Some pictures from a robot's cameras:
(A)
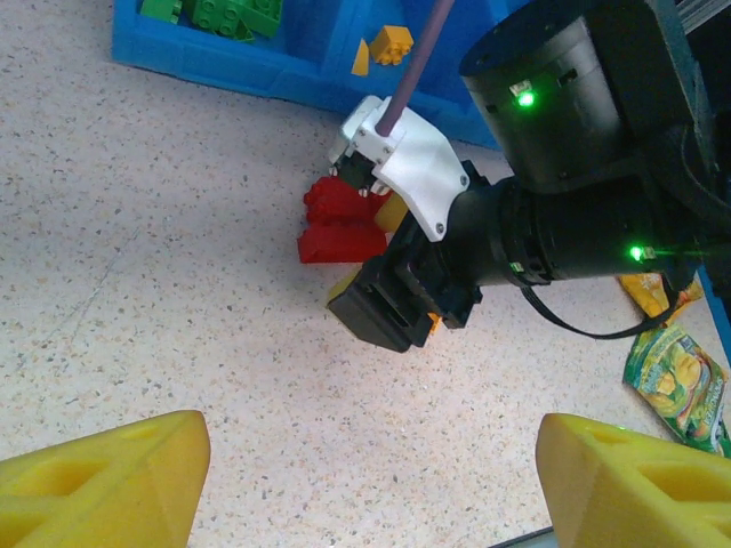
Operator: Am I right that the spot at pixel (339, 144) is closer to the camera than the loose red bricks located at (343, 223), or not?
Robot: yep
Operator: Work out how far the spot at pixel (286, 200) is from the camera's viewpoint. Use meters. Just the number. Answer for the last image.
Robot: 0.359
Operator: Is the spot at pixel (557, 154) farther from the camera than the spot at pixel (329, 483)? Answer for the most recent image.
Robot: nope
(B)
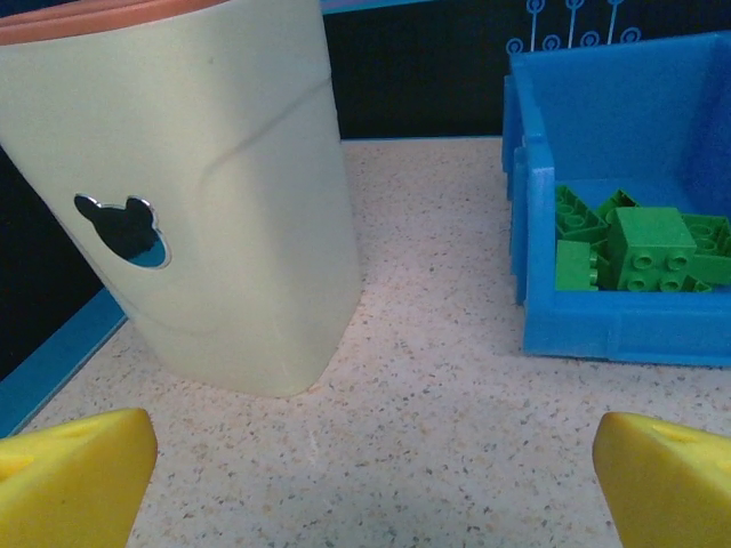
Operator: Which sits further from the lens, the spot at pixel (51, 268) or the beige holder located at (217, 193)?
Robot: spot at pixel (51, 268)
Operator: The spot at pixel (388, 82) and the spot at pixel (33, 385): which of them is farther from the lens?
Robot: spot at pixel (388, 82)
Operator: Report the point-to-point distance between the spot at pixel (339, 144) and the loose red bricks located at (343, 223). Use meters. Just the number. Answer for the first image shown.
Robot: 0.124
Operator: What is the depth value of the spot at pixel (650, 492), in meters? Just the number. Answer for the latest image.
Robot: 0.075
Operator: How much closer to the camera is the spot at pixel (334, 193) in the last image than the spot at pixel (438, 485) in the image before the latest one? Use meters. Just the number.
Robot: 0.090
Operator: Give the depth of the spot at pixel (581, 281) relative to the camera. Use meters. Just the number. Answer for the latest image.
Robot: 0.250
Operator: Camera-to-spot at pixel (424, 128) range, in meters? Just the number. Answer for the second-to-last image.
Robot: 0.245
